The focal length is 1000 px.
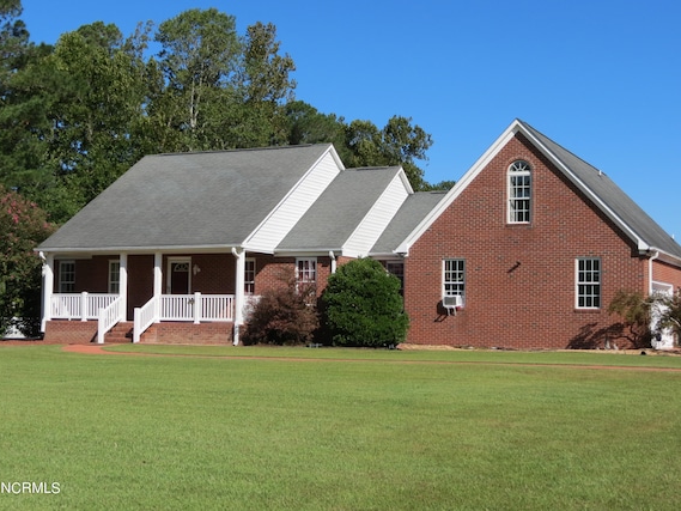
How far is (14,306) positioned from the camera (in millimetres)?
38572

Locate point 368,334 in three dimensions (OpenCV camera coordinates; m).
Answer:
(0.85, 2.45, 30.97)

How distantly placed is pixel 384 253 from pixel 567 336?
7368 mm

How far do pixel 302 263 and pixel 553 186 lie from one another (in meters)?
9.09

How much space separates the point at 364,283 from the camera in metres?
31.3

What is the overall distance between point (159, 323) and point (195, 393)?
19074 mm

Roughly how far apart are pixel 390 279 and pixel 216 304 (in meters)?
6.23

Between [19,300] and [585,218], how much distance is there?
21.6 m

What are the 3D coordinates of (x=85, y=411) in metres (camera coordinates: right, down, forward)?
(-3.25, 1.98, 12.71)

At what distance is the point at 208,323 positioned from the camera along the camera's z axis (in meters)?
33.5

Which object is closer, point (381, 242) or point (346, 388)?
point (346, 388)

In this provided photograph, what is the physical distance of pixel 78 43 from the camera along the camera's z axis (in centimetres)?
5538

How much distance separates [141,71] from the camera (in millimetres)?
61699

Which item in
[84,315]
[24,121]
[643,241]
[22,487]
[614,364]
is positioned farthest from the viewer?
[24,121]

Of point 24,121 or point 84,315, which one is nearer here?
point 84,315

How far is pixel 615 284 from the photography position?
29.4 m

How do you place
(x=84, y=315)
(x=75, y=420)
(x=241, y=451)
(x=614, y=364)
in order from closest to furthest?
1. (x=241, y=451)
2. (x=75, y=420)
3. (x=614, y=364)
4. (x=84, y=315)

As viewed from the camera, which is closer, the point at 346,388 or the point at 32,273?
the point at 346,388

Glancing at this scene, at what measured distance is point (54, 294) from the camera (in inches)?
1408

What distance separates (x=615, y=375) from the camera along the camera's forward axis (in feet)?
60.6

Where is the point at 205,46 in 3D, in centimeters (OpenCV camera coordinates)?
(-831, -1287, 6128)

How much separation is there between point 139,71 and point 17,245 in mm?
25871

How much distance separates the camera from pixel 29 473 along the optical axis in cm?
867
